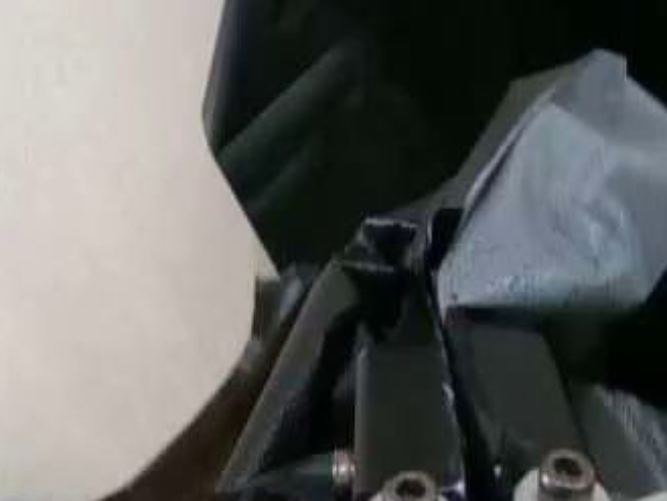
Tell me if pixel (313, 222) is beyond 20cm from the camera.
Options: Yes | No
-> Yes
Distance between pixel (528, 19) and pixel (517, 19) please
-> 0.5cm
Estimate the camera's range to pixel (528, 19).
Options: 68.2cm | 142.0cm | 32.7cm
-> 32.7cm
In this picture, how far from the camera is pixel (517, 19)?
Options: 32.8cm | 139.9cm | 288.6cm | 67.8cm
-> 32.8cm
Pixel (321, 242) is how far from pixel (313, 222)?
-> 1.0cm
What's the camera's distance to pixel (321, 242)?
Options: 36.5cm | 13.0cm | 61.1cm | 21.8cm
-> 36.5cm
